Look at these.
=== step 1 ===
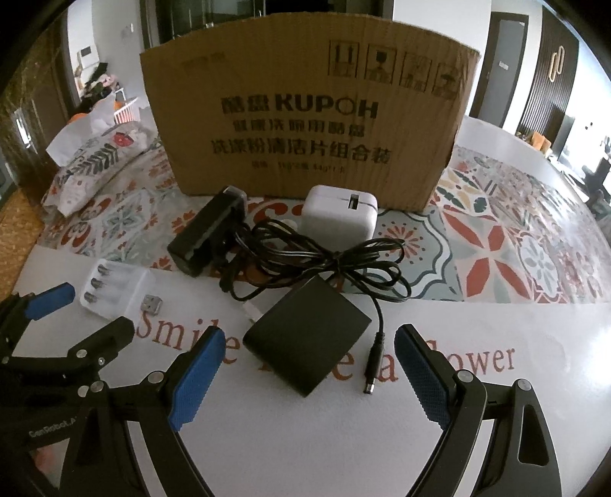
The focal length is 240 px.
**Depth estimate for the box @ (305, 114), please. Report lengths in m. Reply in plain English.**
0.128 metres from the camera.

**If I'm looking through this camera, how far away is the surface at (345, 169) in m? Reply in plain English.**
Maybe 0.162 metres.

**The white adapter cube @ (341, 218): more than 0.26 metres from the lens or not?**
No.

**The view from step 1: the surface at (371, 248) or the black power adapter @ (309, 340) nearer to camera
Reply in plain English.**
The black power adapter @ (309, 340) is closest.

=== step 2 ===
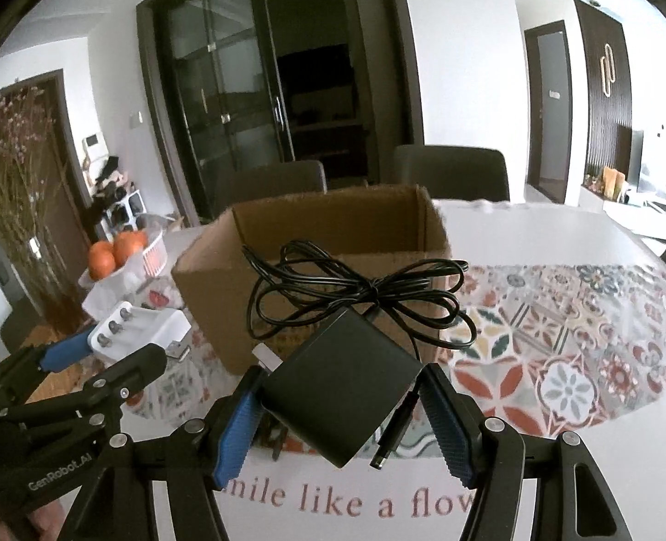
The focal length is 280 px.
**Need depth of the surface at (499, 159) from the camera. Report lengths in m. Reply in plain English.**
Roughly 0.700 metres from the viewpoint.

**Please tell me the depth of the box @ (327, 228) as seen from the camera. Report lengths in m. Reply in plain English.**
Depth: 0.332 metres.

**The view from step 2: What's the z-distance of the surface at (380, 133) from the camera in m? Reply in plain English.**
Looks like 1.499 metres.

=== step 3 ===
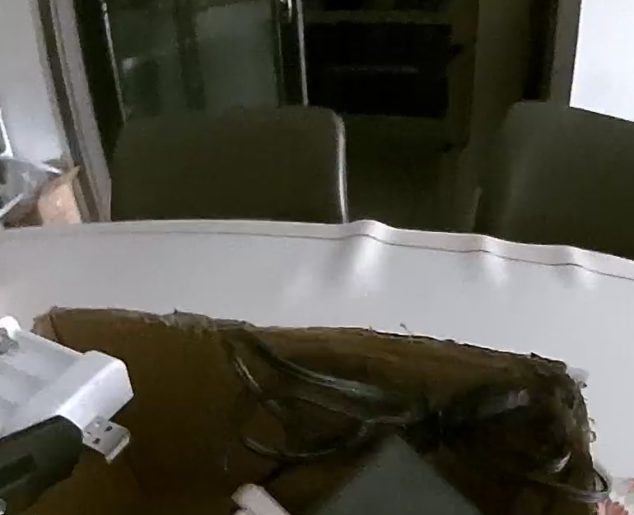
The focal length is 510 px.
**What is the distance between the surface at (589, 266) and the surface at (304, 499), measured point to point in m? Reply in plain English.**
My estimate is 0.387 metres.

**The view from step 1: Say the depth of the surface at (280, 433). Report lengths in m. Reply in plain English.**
It's roughly 0.098 metres from the lens.

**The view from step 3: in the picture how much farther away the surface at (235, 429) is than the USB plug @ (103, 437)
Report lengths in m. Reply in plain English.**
Around 0.090 metres deeper.

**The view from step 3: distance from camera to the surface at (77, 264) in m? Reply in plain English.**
Close to 0.582 metres.

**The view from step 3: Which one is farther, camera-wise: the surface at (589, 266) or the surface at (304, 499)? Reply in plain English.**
The more distant is the surface at (589, 266).

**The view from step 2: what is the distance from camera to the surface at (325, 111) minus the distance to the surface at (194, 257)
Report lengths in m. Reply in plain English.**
The surface at (325, 111) sits 1.210 metres further back.

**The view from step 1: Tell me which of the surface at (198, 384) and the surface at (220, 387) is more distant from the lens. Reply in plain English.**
the surface at (220, 387)

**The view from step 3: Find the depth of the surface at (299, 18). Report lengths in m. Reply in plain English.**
The surface at (299, 18) sits about 1.332 metres away.

